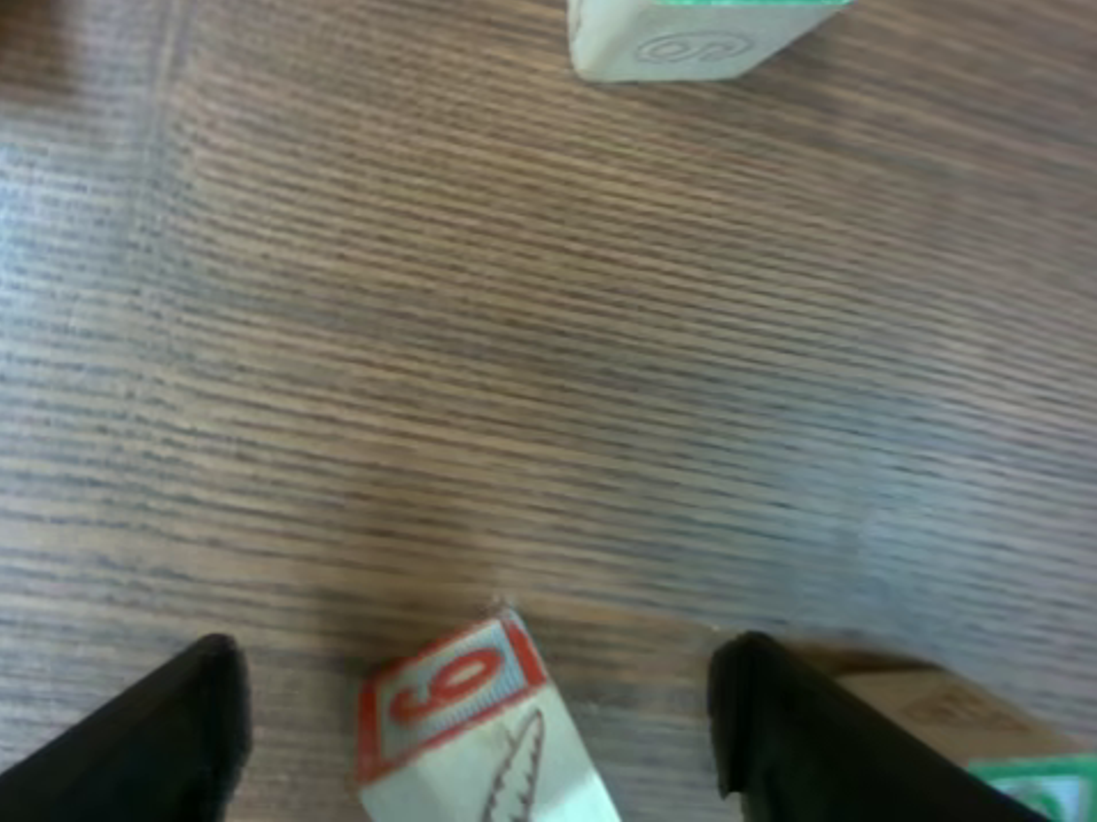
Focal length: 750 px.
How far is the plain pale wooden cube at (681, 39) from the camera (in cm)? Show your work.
True size ≈ 3.4 cm
Edge pixels: (570, 39), (795, 39)
Apparent size = 795 - 570 = 225 px
Depth = focal length · true size / apparent size = 750 · 3.4 / 225 = 11.3 cm
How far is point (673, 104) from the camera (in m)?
0.13
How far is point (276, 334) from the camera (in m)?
0.12
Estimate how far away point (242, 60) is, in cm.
11.4
